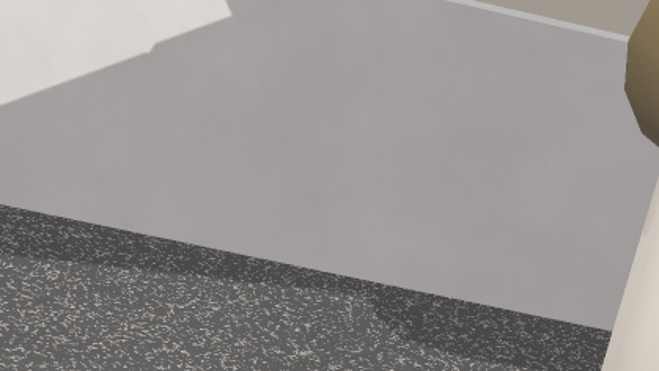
(1) Taking depth into account, what's the distance between the spot at x=373, y=231 and the spot at x=77, y=291? Give it in inches. Roughly is fine. Number only.
Solution: 9
(2) what is distance of the spot at x=373, y=231 to the camera
Give it in inches. Roughly is fine. Number only.
Solution: 46
(3) I want to know how far the spot at x=110, y=74 is from the spot at x=521, y=179. Give it in inches. Roughly is fine. Number only.
Solution: 9
(4) What is the direct line distance between the spot at x=200, y=260 and the spot at x=625, y=157? Give it in inches. Roughly is fine. Number only.
Solution: 10
(5) Estimate the camera's range to the spot at x=625, y=157. Give it in inches. Roughly is fine. Number only.
Solution: 46
(6) Of the two, the spot at x=110, y=74 and the spot at x=77, y=291, which is closest to the camera?
Solution: spot at x=77, y=291
(7) So how far away from us is the spot at x=318, y=179 in this picture? Give it in inches. Roughly is fine. Number only.
Solution: 46
(8) How much distance separates the camera from the spot at x=521, y=179? Give it in inches. Roughly is fine. Number only.
Solution: 46
